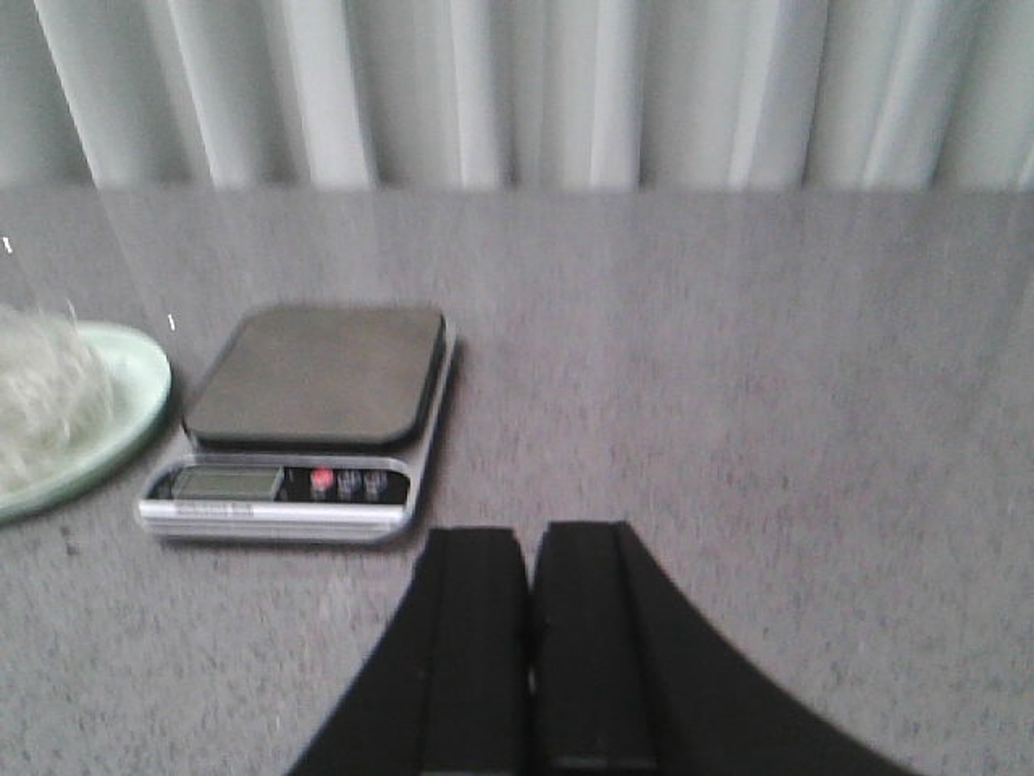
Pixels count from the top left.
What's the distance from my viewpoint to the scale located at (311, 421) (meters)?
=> 0.449
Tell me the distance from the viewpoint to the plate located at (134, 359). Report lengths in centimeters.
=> 54.7
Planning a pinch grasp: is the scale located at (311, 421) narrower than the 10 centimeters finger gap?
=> no
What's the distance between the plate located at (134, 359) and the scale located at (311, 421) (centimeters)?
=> 17.7
